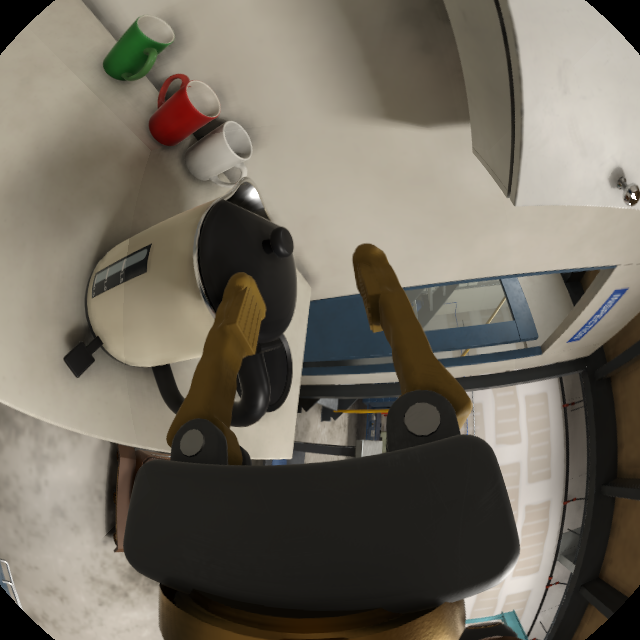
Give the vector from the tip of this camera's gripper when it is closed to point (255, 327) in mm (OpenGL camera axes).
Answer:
(-25, -24, 10)

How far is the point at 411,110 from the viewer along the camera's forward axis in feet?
0.98

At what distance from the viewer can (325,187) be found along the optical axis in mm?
474

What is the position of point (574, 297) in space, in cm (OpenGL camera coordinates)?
(227.9, 20.1, -140.6)

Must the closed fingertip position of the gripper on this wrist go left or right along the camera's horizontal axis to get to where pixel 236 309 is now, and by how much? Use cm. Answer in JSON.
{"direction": "left", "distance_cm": 3.1}

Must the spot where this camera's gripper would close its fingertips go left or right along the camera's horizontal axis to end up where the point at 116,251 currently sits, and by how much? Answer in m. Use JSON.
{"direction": "left", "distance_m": 0.188}

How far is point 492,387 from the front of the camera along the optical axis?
153.1 centimetres

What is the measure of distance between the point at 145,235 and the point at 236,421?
0.17m

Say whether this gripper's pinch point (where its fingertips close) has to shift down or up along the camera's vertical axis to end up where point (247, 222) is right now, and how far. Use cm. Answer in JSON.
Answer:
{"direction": "up", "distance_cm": 4.9}

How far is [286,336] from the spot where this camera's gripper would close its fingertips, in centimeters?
47.6

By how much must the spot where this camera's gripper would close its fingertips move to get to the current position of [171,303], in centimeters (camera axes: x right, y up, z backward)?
(-9.0, -1.0, -1.0)

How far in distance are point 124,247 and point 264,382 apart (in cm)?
17.8

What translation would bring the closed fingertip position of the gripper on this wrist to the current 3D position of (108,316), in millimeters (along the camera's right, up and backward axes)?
(-183, -17, -35)

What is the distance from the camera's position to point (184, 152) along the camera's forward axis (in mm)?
323

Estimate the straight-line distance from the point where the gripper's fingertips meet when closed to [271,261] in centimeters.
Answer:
6.4

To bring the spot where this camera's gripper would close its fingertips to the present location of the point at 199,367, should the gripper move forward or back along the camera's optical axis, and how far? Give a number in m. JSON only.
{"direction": "back", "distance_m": 0.046}

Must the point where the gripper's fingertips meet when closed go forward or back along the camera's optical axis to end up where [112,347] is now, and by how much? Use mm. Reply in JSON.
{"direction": "forward", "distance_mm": 57}

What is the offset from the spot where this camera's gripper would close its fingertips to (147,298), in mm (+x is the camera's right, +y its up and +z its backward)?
(-115, -5, -15)

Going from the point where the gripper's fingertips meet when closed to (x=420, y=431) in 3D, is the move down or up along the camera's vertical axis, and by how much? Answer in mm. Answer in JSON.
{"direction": "down", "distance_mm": 47}

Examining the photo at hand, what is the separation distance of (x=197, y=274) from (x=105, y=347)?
0.18m
